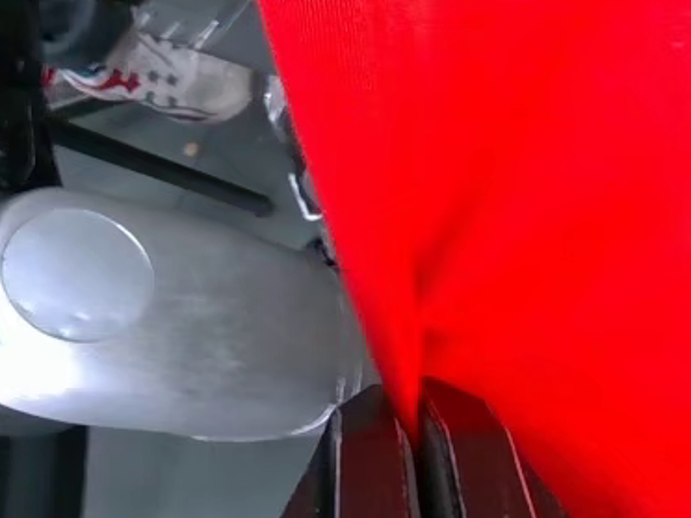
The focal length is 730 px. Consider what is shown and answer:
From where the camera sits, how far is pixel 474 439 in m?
0.07

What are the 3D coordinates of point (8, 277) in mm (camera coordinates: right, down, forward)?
(-116, 7, 254)

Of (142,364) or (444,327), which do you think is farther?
(142,364)

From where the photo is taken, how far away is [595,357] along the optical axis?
0.315 feet

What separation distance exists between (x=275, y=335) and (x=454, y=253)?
22.1cm

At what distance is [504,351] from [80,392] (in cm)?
20.8

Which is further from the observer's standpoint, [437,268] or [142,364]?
[142,364]

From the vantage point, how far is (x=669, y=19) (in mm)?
93

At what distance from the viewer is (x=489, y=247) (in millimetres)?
95

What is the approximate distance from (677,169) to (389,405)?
1.98 inches

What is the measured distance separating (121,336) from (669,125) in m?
0.22

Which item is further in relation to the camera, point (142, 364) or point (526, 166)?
point (142, 364)

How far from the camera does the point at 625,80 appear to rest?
9.5cm

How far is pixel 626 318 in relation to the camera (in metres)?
0.10

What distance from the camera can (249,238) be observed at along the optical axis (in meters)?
0.32

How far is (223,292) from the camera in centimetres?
29.2

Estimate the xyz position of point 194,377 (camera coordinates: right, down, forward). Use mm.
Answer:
(-59, 47, 284)

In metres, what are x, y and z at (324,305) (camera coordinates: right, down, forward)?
(-0.009, 0.021, 0.326)

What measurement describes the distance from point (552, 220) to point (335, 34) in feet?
0.12

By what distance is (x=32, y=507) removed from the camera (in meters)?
0.70

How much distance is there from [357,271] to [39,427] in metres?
0.24
